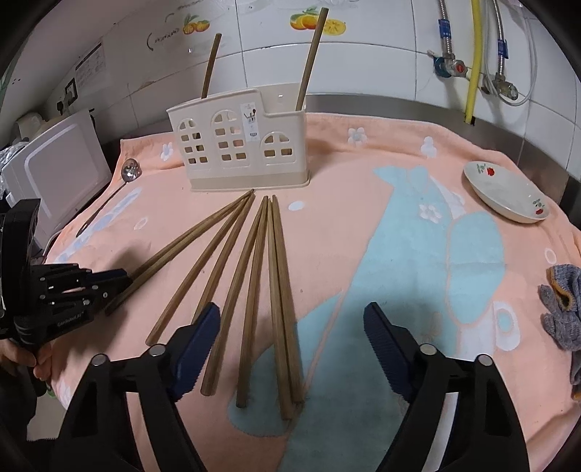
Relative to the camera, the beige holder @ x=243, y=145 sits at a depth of 27 centimetres.
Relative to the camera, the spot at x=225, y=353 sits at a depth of 15 centimetres.
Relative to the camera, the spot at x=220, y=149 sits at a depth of 27 centimetres.
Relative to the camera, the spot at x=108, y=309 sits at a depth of 18 centimetres.
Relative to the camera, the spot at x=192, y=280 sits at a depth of 20 centimetres.
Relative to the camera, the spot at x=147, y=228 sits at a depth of 27 centimetres.
